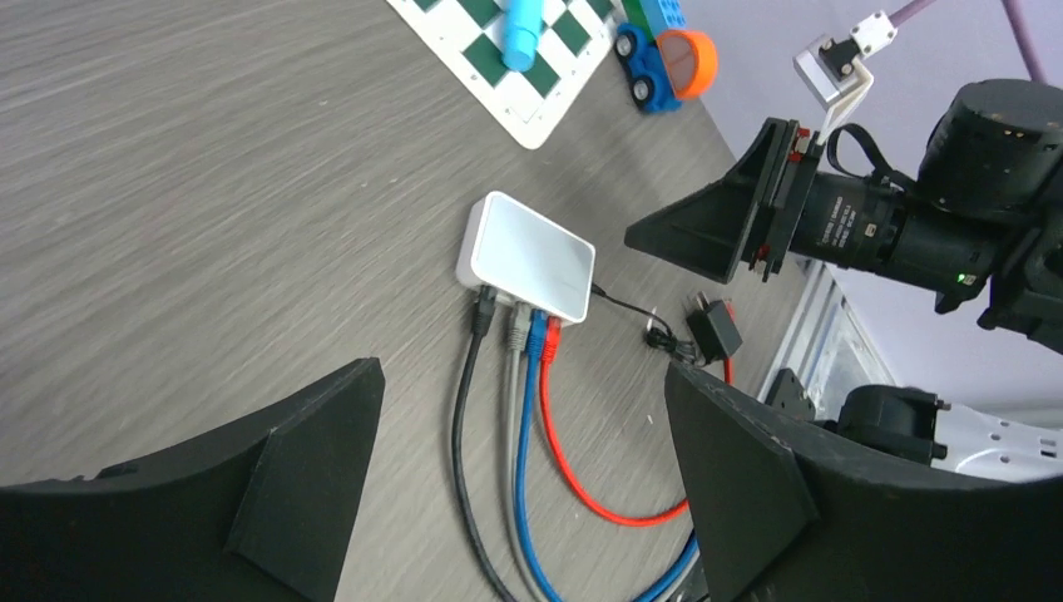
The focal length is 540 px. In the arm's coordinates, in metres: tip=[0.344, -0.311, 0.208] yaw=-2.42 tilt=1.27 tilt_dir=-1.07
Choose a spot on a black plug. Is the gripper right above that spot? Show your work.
Black plug: at (710, 320)
Where the gripper would land: (319, 428)
Error right in the image ≈ 0.338 m
Error up in the image ≈ 0.118 m
Image right, in the arm's axes = (cos(yaw), sin(yaw)) = (cos(-2.42), sin(-2.42)) = (-0.751, -0.661)
Image up, in the arm's axes = (-sin(yaw), cos(yaw)) = (0.661, -0.751)
Move = error right * image right + error up * image up = 0.338 * (-0.751, -0.661) + 0.118 * (0.661, -0.751) = (-0.176, -0.312) m
New position = tip + move = (0.344, -0.311) + (-0.176, -0.312) = (0.168, -0.623) m
Distance to move = sqrt((-0.176)^2 + (-0.312)^2) = 0.358 m
Lined up (within 0.02 m)? 0.358 >= 0.02, so no
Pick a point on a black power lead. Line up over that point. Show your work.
Black power lead: at (485, 301)
Where the gripper would land: (319, 428)
Error right in the image ≈ 0.096 m
Error up in the image ≈ 0.089 m
Image right, in the arm's axes = (cos(yaw), sin(yaw)) = (cos(-2.42), sin(-2.42)) = (-0.751, -0.661)
Image up, in the arm's axes = (-sin(yaw), cos(yaw)) = (0.661, -0.751)
Move = error right * image right + error up * image up = 0.096 * (-0.751, -0.661) + 0.089 * (0.661, -0.751) = (-0.013, -0.130) m
New position = tip + move = (0.344, -0.311) + (-0.013, -0.130) = (0.331, -0.441) m
Distance to move = sqrt((-0.013)^2 + (-0.130)^2) = 0.131 m
Lined up before moving (within 0.02 m)? 0.131 >= 0.02, so no
